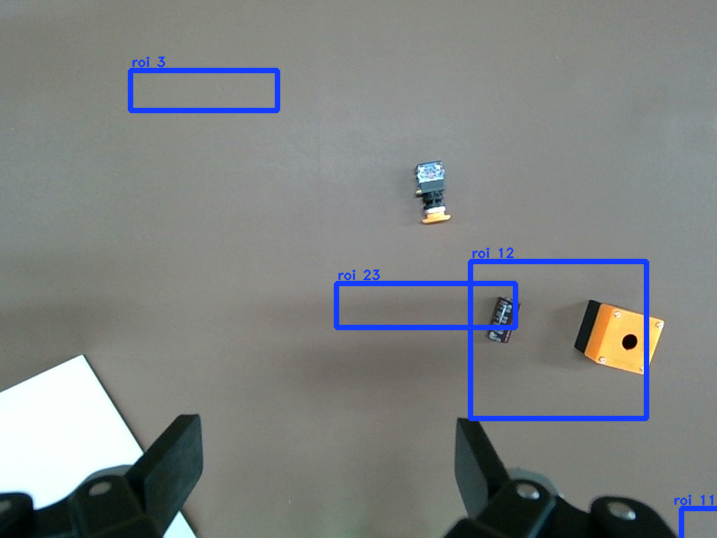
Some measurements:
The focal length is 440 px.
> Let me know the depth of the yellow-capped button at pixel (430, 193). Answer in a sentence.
The picture puts the yellow-capped button at pixel (430, 193) at a depth of 58.6 cm.
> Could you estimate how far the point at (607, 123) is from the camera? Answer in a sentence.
Measured from the camera, the point at (607, 123) is 59.5 cm away.
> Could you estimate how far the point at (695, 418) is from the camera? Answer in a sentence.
The estimated depth of the point at (695, 418) from the camera is 65.0 cm.
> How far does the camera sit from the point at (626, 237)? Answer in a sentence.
The camera sees the point at (626, 237) at a depth of 61.5 cm.
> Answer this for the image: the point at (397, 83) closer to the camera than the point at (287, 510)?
Yes
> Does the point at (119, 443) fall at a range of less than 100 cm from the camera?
Yes
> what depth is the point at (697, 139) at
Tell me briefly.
The camera depth at the point at (697, 139) is 59.6 cm.
